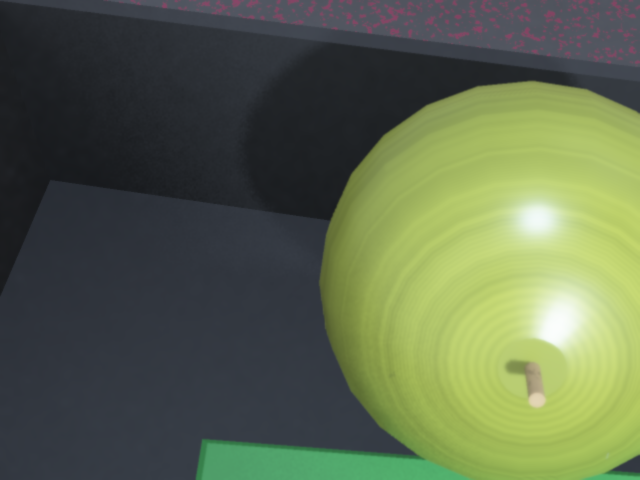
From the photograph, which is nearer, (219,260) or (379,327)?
(379,327)

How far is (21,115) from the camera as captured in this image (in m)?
0.29

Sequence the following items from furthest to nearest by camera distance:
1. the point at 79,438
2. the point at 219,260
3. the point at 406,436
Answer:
the point at 219,260
the point at 79,438
the point at 406,436

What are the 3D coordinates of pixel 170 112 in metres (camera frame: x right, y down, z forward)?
(-0.041, -0.035, 0.288)

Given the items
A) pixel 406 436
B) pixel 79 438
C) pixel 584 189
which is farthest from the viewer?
pixel 79 438

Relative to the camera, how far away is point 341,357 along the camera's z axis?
193mm

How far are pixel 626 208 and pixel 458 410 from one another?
0.141ft

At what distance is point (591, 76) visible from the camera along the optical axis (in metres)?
0.25

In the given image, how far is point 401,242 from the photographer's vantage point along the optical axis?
0.576 ft

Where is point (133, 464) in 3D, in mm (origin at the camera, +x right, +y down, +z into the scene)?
(-48, 57, 269)

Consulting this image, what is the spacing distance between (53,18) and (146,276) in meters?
0.08

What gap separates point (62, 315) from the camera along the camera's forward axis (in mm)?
295

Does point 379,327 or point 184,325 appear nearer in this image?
point 379,327

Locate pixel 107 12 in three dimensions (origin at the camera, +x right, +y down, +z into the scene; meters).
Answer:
(-0.053, -0.057, 0.263)

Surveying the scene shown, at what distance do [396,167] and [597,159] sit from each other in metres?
0.03

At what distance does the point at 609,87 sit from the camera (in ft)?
0.82

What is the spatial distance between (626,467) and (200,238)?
0.13 m

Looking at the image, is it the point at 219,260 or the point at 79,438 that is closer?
the point at 79,438

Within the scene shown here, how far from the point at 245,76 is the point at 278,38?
1.7 cm

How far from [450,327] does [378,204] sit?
0.084ft

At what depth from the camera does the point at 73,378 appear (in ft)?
0.93

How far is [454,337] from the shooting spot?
0.17 m

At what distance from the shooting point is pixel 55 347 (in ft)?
0.95
